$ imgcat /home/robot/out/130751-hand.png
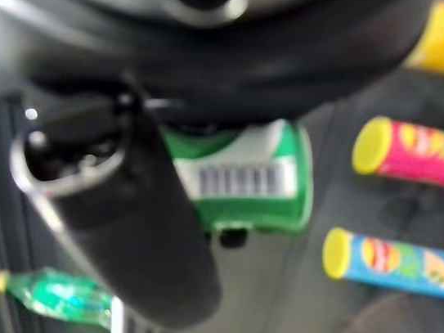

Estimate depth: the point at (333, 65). Roughly 58 mm from the viewpoint.
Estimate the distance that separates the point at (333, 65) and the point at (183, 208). Close to 56 mm.
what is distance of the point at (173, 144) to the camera I'd estimate 89 mm.
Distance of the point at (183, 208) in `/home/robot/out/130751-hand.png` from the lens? The depth is 78 mm.
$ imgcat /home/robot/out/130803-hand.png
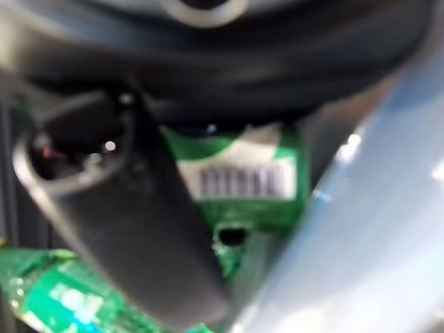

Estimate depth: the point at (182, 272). It's 71 mm away.
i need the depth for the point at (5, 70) Roughly 51 mm from the viewpoint.
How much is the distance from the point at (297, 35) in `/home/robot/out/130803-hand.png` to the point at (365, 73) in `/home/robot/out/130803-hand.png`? Around 23 mm, point to point.
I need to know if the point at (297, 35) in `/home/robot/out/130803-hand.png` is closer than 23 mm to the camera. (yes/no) no
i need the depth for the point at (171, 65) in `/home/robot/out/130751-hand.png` It's roughly 54 mm from the lens.
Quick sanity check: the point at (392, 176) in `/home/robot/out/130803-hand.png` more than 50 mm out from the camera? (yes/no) yes
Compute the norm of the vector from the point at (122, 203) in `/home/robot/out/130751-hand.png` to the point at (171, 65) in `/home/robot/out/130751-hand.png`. Looks like 36 mm.
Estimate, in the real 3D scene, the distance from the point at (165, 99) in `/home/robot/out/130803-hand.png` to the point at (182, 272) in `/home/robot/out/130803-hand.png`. I get 48 mm.
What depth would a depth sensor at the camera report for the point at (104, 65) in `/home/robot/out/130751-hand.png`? The depth is 53 mm.
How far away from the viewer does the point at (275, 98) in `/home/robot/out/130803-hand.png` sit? About 69 mm from the camera.
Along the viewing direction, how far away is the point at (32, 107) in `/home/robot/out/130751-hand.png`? Its depth is about 63 mm.
